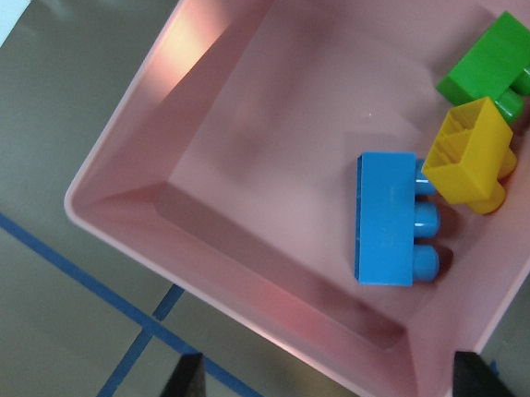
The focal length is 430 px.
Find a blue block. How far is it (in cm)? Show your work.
Location: (391, 220)
Edge pixels: (396, 284), (399, 153)
Size in pixels = sqrt((399 - 396)**2 + (284 - 153)**2) = 131 px
Physical size ~ 9.8 cm
Depth = focal length * physical size / size in pixels = 430 * 9.8 / 131 = 32.2 cm
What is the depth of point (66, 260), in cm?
37.0
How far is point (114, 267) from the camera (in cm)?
36.9
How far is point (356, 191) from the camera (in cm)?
34.0
